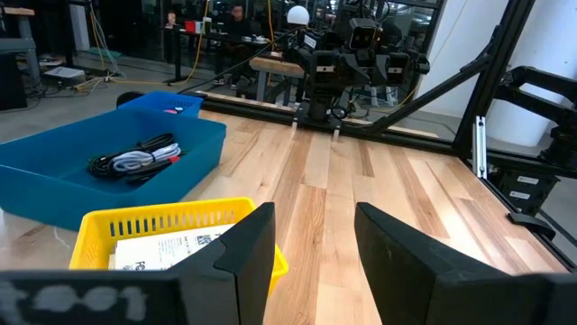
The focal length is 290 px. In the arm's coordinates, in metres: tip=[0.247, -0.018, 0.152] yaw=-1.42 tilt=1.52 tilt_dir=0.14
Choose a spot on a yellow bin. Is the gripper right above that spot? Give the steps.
Yellow bin: at (157, 219)
Going straight down, the gripper lands: below the image
Error right in the image: about -0.121 m
Error up in the image: about 0.144 m
Image right, in the arm's axes = (cos(yaw), sin(yaw)) = (cos(-1.42), sin(-1.42)) = (0.150, -0.989)
Image up, in the arm's axes = (-sin(yaw), cos(yaw)) = (0.989, 0.150)
Move = error right * image right + error up * image up = -0.121 * (0.150, -0.989) + 0.144 * (0.989, 0.150) = (0.124, 0.141) m
Target = tip + move = (0.247, -0.018) + (0.124, 0.141) = (0.371, 0.123) m
Length of the move = sqrt(0.124^2 + 0.141^2) = 0.188 m
Lined up (within 0.02 m)? 0.188 >= 0.02, so no
